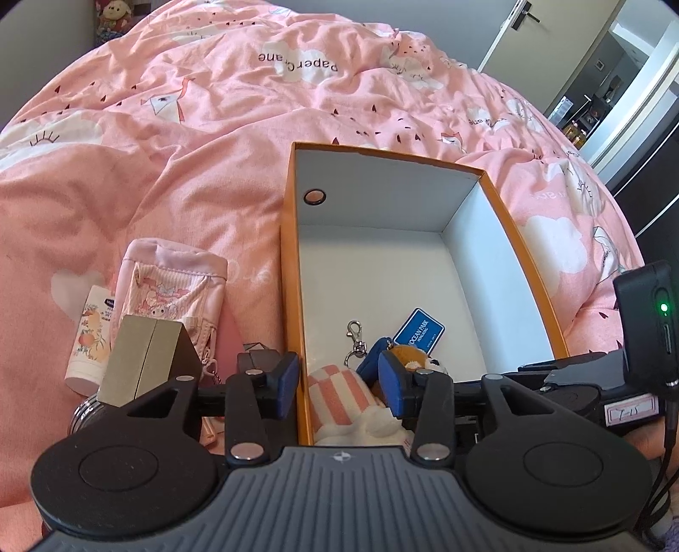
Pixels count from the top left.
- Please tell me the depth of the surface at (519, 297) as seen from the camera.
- approx. 26.8 cm
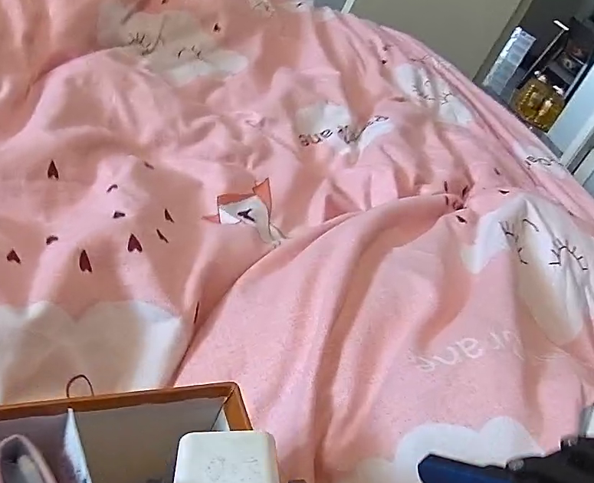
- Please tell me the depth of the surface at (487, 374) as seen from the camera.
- approx. 30.8 cm
